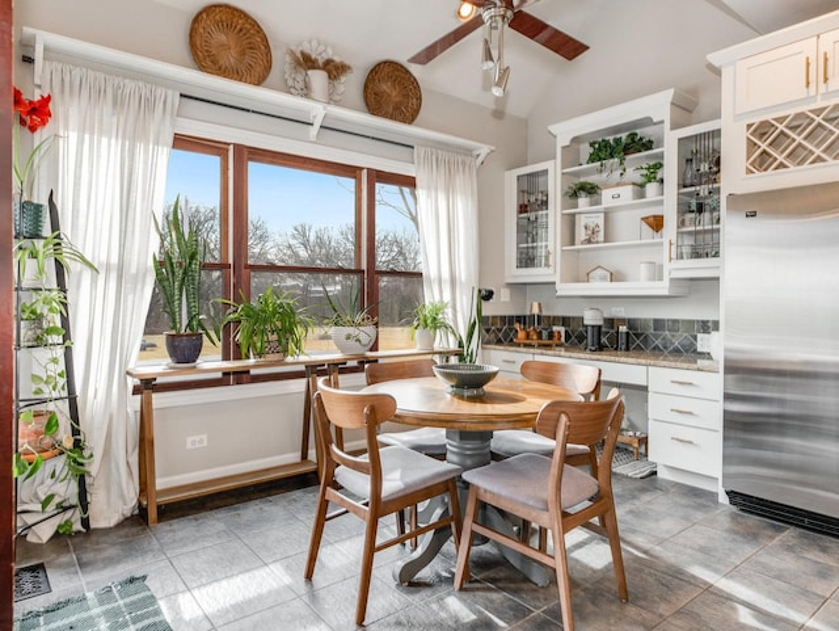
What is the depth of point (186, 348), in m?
3.06
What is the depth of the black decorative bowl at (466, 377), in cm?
249.2
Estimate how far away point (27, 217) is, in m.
2.47
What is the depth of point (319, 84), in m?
3.56
